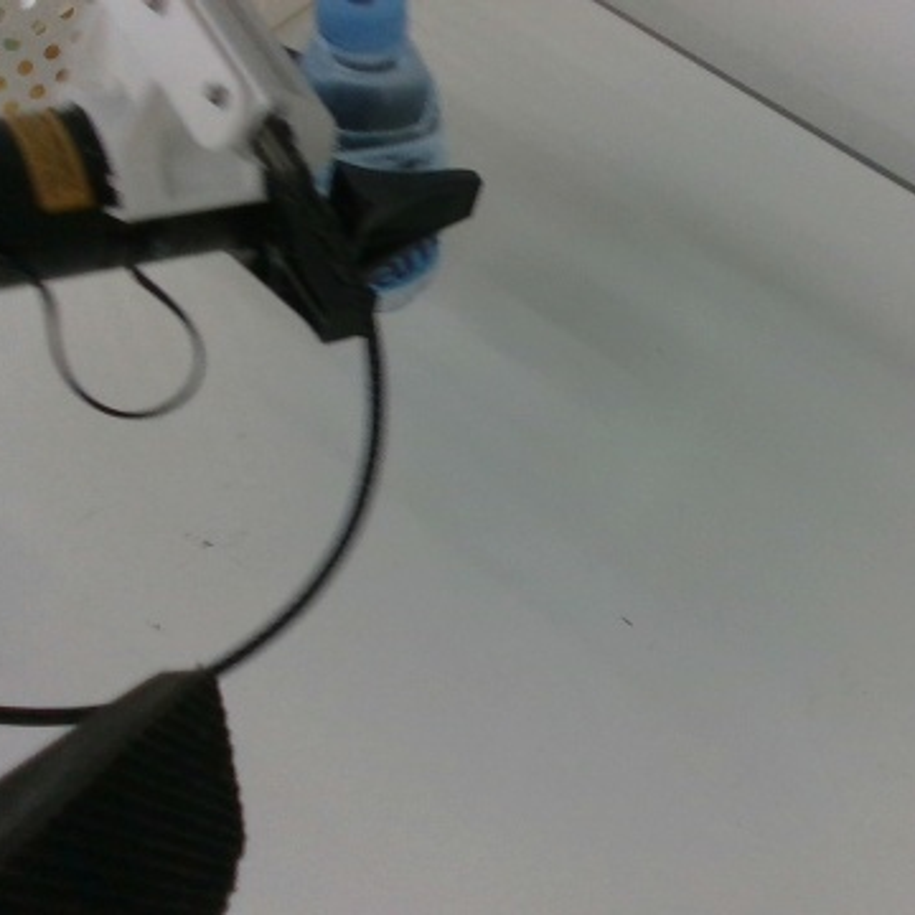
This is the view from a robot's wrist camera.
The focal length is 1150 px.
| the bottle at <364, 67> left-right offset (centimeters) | 10.1 to the left |
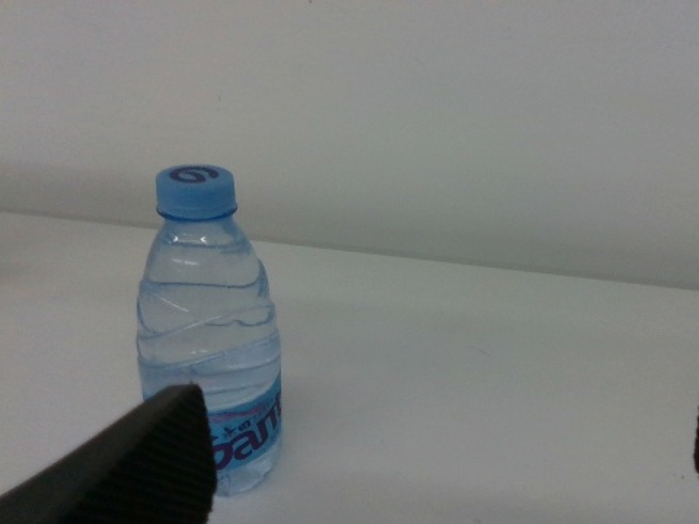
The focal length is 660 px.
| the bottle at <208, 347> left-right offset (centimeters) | 10.4 to the left |
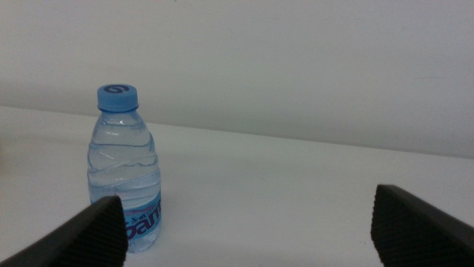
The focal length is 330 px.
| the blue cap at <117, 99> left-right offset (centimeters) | 10.2 to the left |
